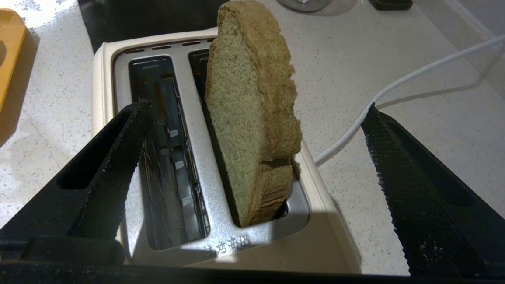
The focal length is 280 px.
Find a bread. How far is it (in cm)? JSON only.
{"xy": [252, 92], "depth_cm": 11.7}
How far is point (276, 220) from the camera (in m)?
0.147
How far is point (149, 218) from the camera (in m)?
0.147
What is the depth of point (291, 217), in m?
0.148
